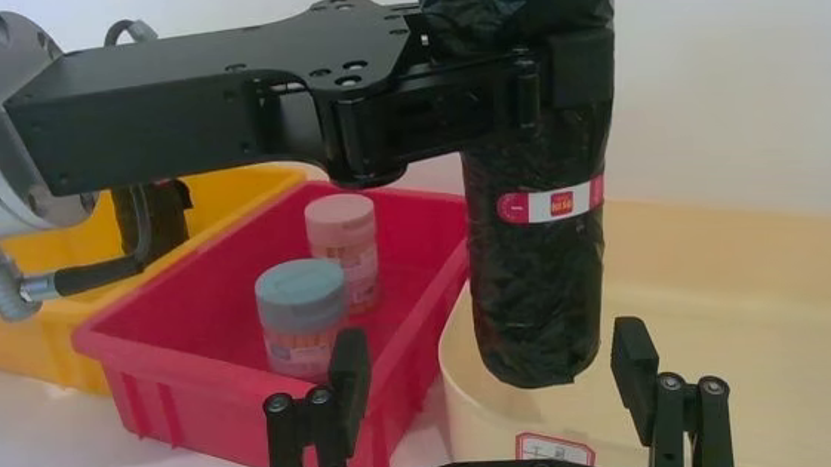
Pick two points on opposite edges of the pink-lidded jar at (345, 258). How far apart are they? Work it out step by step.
Actual span: about 8.7 cm
Opposite edges: (336, 195), (353, 312)
Span in the image = sqrt((353 - 336)^2 + (312 - 195)^2) = 118 px
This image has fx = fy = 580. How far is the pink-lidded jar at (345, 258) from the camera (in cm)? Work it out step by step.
Distance from the camera = focal length * actual span / span in the image = 580 * 8.7 / 118 = 42.8 cm
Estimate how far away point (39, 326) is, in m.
0.337
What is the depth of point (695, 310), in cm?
43.0
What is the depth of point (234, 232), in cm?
41.4
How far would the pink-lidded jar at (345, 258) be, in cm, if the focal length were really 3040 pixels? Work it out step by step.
Distance from the camera = focal length * actual span / span in the image = 3040 * 8.7 / 118 = 224.1 cm
